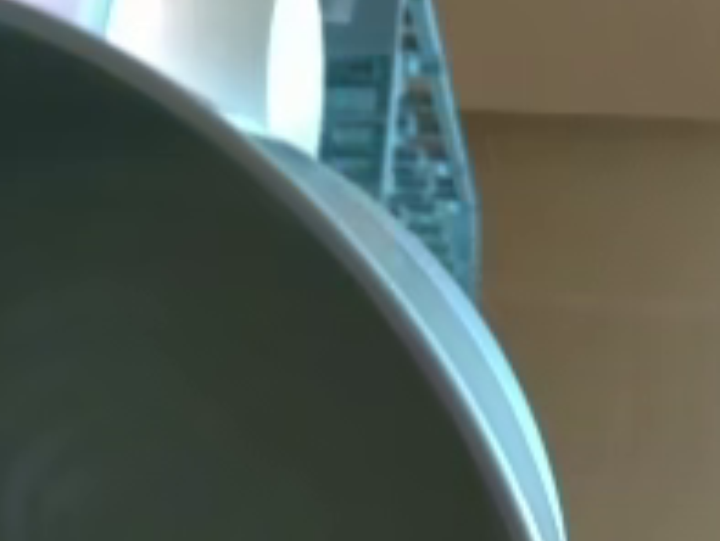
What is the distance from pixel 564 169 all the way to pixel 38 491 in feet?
3.636

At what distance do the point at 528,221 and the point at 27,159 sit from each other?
110.6 centimetres

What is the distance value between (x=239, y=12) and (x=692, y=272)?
89.6 cm

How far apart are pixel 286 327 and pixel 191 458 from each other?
22 mm

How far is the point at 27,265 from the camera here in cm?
13.5

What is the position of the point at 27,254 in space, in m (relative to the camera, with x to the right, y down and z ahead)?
(-0.034, -0.002, 0.134)

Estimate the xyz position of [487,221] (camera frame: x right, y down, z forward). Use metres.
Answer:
(0.135, -0.051, 1.218)

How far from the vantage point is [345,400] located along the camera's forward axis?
12.4 centimetres

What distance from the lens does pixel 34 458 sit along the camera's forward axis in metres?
0.142

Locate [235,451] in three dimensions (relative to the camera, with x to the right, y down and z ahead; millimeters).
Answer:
(-13, 20, 134)

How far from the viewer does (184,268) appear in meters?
0.128

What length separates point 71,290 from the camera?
0.135m

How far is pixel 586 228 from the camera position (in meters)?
1.198

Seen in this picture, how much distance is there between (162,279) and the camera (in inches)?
5.13

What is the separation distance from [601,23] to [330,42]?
436mm

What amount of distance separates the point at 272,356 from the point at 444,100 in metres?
0.628

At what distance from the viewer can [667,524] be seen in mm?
1116

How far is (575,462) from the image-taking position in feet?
3.768
